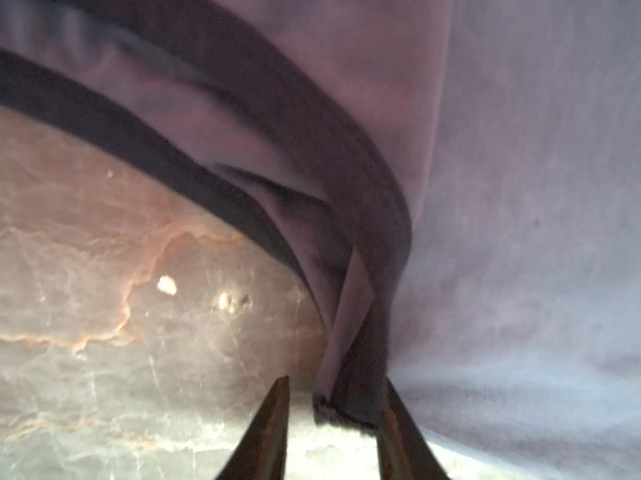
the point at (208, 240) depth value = 3.7 in
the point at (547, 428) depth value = 3.9 in
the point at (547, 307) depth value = 3.5 in
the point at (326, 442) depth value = 4.2 in
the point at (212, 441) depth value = 4.3 in
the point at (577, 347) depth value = 3.6 in
